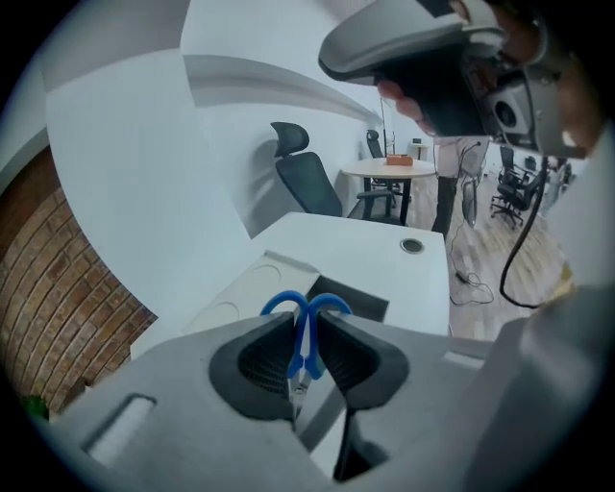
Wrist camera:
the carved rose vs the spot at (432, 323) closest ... No carved rose in view.
